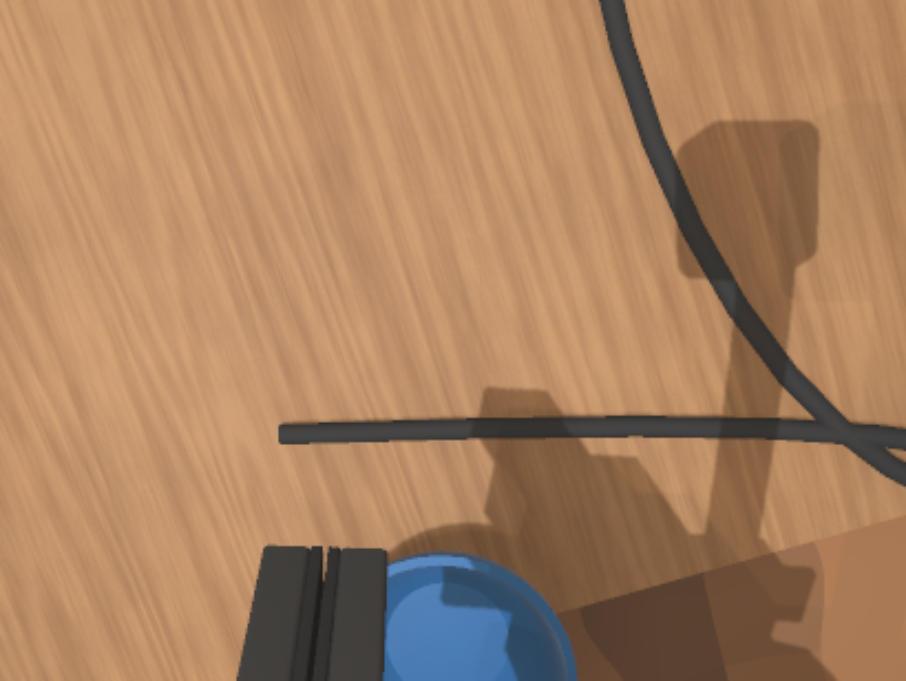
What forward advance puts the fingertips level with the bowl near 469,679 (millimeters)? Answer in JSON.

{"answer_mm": 88}

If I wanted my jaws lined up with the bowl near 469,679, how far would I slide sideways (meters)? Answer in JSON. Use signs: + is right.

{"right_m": 0.033}

